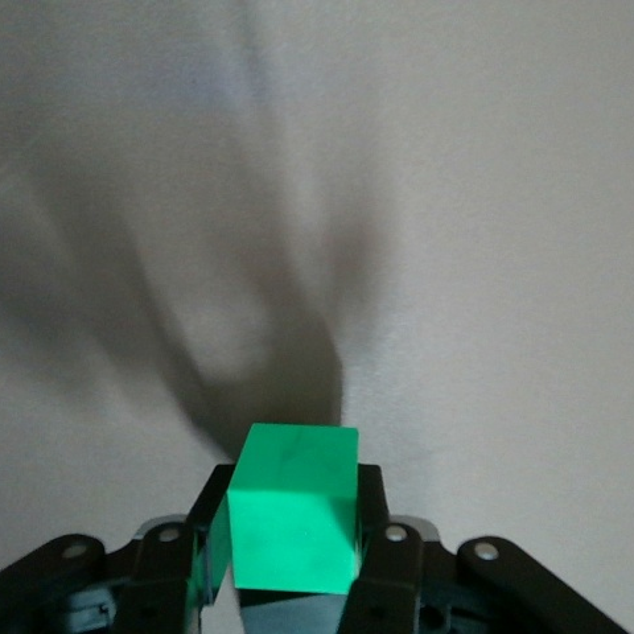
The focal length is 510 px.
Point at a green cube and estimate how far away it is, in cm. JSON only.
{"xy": [293, 482], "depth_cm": 13.0}
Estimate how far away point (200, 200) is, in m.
0.145
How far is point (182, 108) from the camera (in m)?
0.135
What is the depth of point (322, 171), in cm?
14.5
